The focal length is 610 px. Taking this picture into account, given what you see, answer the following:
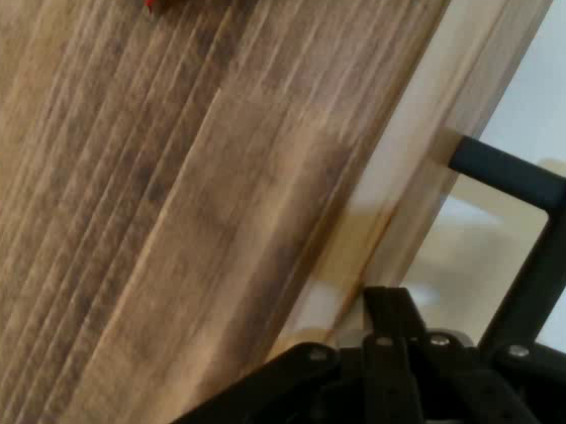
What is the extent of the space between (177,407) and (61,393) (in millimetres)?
43

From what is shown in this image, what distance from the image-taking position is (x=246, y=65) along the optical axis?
186 millimetres

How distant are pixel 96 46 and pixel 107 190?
0.05 meters

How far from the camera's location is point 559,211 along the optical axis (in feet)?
0.70

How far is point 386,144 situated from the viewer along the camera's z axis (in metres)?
0.18

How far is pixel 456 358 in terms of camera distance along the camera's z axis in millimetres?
126

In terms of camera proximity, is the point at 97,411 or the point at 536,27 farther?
the point at 536,27

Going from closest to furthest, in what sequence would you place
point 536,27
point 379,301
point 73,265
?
point 379,301
point 73,265
point 536,27

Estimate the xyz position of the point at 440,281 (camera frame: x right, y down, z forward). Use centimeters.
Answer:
(7.5, 3.3, 29.3)

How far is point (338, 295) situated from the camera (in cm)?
19.2

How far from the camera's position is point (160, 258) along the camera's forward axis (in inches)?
7.57

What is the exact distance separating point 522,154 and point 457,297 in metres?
0.07

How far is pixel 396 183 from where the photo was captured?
7.35 inches

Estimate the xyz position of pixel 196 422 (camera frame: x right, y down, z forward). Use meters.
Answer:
(-0.016, 0.039, 0.112)

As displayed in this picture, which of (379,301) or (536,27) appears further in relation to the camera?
(536,27)

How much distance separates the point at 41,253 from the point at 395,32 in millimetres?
135

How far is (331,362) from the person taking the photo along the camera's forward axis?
5.09 inches

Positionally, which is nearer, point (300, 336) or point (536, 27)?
point (300, 336)

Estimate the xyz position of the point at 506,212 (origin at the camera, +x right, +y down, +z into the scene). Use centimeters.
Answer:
(10.4, 0.0, 28.6)

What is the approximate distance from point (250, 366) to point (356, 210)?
0.188ft

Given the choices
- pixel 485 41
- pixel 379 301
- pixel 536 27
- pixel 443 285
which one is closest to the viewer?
pixel 379 301

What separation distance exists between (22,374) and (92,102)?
95 mm

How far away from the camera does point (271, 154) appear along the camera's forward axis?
0.18 meters
